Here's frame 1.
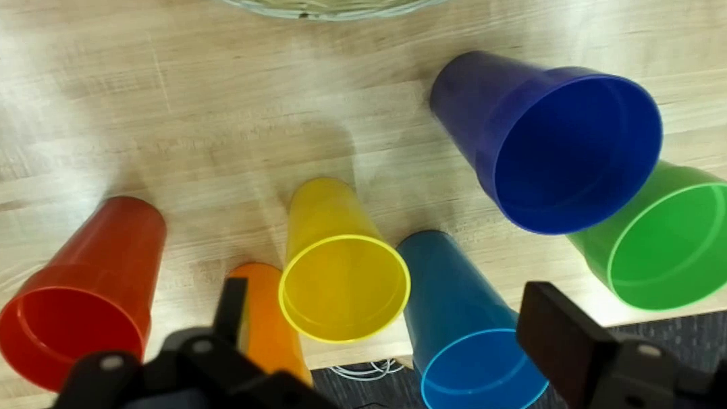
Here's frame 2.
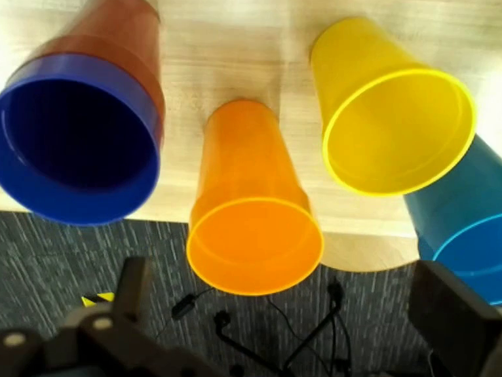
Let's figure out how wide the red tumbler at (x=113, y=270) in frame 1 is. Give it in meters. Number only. 0.086
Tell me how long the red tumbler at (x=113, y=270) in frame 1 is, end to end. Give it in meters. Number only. 0.147
